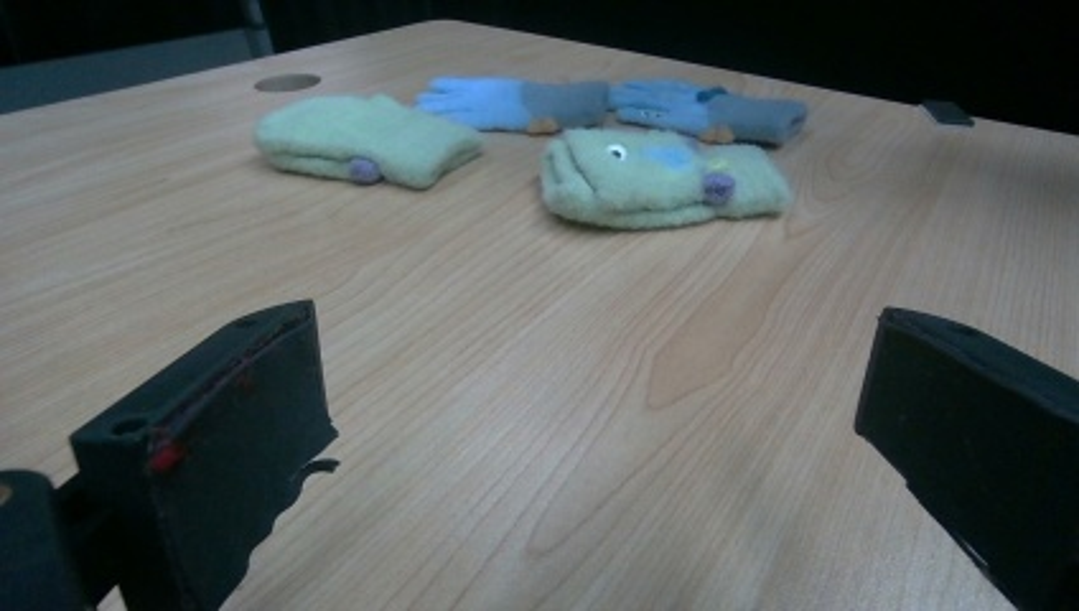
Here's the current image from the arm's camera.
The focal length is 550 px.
approx. length of the green face mitten at (624, 179) ... 12 cm
depth at the sock at (500, 105) ... 36 cm
the green face mitten at (624, 179) to the sock at (500, 105) straight line ... 15 cm
